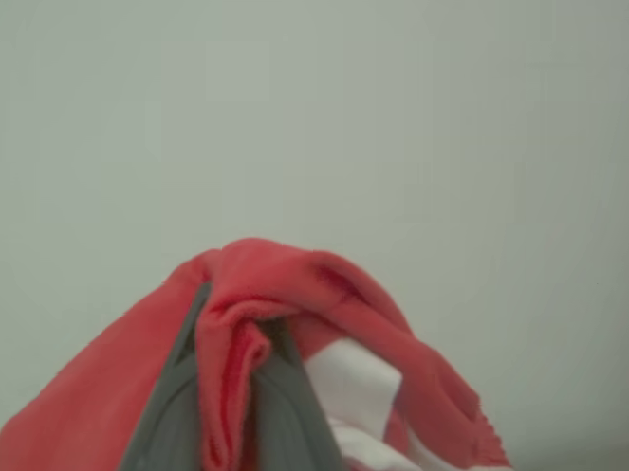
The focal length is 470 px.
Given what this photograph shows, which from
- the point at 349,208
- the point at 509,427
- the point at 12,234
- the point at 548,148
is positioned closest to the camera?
the point at 12,234

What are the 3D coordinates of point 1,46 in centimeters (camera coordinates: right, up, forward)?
(-29.1, 18.1, 39.8)

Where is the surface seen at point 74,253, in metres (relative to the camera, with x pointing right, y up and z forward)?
(-0.247, -0.017, 0.442)

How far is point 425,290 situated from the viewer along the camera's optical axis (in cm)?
64.2

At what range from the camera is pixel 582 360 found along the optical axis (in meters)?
0.80

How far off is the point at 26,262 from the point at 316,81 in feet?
1.21

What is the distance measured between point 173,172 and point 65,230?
0.416ft

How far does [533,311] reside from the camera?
73.3cm

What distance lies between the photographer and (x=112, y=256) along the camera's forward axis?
45.9 cm

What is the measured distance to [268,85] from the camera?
513 mm

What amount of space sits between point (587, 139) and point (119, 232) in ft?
2.10

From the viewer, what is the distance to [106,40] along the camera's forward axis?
1.435 ft

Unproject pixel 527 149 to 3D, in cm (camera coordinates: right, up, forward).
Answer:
(27.4, 11.1, 67.7)

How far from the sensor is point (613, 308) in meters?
0.81

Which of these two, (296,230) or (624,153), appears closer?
(296,230)

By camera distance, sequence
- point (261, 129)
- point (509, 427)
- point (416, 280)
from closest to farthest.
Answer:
1. point (261, 129)
2. point (416, 280)
3. point (509, 427)

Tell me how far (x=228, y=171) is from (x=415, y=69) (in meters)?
0.25

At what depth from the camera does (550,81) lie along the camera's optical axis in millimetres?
673

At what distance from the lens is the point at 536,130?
0.68m

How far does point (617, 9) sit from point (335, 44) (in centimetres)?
41.4

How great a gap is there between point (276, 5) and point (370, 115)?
15.9 cm

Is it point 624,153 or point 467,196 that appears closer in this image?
point 467,196

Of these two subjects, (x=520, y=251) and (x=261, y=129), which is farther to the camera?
(x=520, y=251)
